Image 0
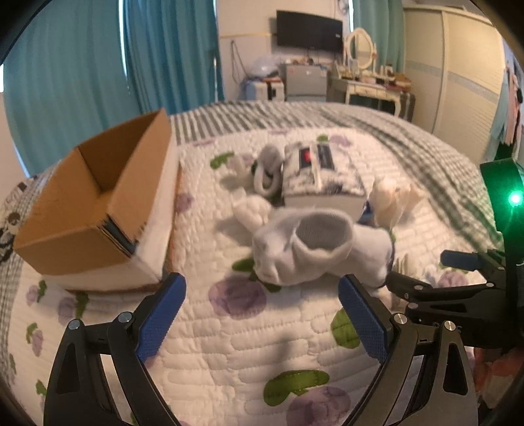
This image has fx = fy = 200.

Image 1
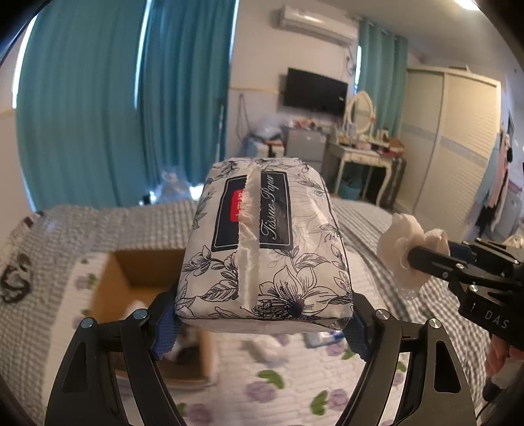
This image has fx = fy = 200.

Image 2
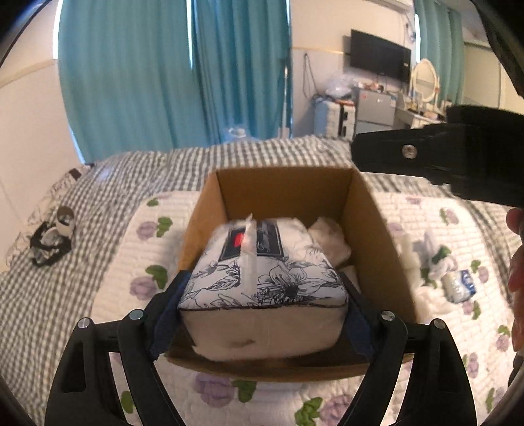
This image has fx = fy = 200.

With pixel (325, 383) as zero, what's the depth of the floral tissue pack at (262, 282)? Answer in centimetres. Around -6.4 cm
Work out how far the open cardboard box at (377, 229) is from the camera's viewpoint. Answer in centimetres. Around 17.8 cm
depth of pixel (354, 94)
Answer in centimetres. Around 133.4 cm
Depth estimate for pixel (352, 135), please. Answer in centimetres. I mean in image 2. Around 152.8 cm
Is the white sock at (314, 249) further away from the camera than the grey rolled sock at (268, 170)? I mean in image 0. No
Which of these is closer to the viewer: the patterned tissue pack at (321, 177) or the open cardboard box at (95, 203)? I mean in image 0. The patterned tissue pack
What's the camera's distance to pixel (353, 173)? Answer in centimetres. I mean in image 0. Around 18.9 cm
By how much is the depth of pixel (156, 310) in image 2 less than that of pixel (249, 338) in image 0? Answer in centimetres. 6.8 cm
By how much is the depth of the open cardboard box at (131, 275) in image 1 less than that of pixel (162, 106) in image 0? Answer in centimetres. 134.0 cm
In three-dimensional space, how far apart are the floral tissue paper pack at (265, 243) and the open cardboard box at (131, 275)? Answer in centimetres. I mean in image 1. Around 38.8 cm
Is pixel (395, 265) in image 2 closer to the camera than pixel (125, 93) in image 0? Yes
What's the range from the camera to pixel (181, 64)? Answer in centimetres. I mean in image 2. Around 120.1 cm
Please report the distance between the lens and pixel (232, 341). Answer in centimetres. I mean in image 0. Around 13.8 cm
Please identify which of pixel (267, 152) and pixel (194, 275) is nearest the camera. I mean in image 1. Pixel (194, 275)
